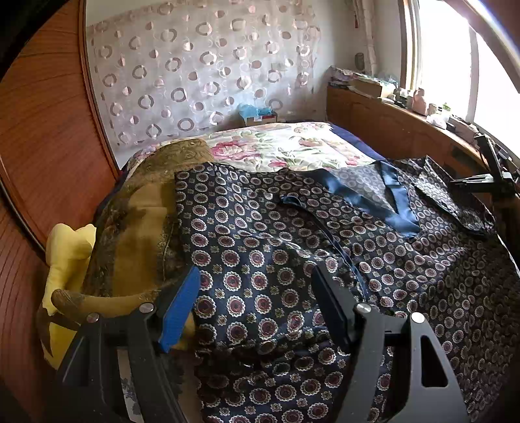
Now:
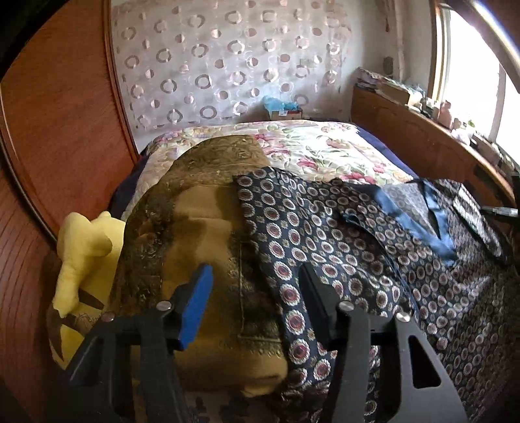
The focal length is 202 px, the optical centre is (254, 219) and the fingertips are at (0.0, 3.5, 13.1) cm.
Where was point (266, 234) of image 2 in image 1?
[191, 213]
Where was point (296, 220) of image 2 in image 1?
[225, 203]
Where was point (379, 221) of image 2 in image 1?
[323, 200]
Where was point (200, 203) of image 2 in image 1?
[147, 197]
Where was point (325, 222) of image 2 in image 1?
[263, 206]
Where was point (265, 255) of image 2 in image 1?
[185, 228]
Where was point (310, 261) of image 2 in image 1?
[232, 234]
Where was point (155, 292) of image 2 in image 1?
[110, 267]
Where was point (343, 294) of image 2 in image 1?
[265, 263]
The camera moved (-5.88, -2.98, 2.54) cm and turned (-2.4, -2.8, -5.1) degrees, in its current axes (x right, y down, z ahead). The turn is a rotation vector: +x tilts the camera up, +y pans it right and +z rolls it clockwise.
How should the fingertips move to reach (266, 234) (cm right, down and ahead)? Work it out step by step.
Match in image 1: (191, 213)
Lens distortion: small
Corrected for the turn = (191, 213) rotated by (2.4, 2.8, 5.1) degrees = (203, 200)
Parallax in x = 203 - 266 = -63 px
Pixels from centre = 203 - 254 = -51 px
Depth = (focal length · move right - pixels from centre · move ahead) / parallax = (202 · (-5.88) - (-51) · 2.54) / (-63) = (-1187.76 - (-129.54)) / (-63) = -1058.22 / (-63) = 16.8 cm
Right of the camera = (x - centre x) · depth / focal length = (266 - 254) · 16.8 / 202 = 1.0 cm
Down from the camera = (y - centre y) · depth / focal length = (234 - 219) · 16.8 / 202 = 1.2 cm
Offset = (right, down, depth) - fingertips = (1.0, 1.2, 16.8) - (0.0, 3.5, 13.1) = (1.0, -2.3, 3.7) cm
Between the fingers? no
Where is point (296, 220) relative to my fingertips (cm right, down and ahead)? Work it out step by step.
Match in image 1: (225, 203)
Lens distortion: small
Corrected for the turn = (225, 203) rotated by (2.4, 2.8, 5.1) degrees = (237, 192)
Parallax in x = 237 - 296 = -59 px
Pixels from centre = 237 - 254 = -17 px
Depth = (focal length · move right - pixels from centre · move ahead) / parallax = (202 · (-5.88) - (-17) · 2.54) / (-59) = (-1187.76 - (-43.18)) / (-59) = -1144.58 / (-59) = 19.4 cm
Right of the camera = (x - centre x) · depth / focal length = (296 - 254) · 19.4 / 202 = 4.0 cm
Down from the camera = (y - centre y) · depth / focal length = (220 - 219) · 19.4 / 202 = 0.1 cm
Offset = (right, down, depth) - fingertips = (4.0, 0.1, 19.4) - (0.0, 3.5, 13.1) = (4.0, -3.4, 6.3) cm
Between the fingers? no
